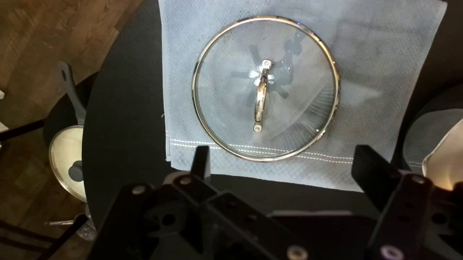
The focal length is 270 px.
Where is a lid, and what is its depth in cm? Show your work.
Pixel: (243, 115)
Edge pixels: (192, 88), (338, 88)
Size in the image = 338 - 192 = 146 px
Real size: about 25.1 cm
Depth = focal length * real size / size in the image = 270 * 25.1 / 146 = 46.4 cm
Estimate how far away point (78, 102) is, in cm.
78.8
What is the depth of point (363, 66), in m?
0.423
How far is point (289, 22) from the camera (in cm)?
42.0
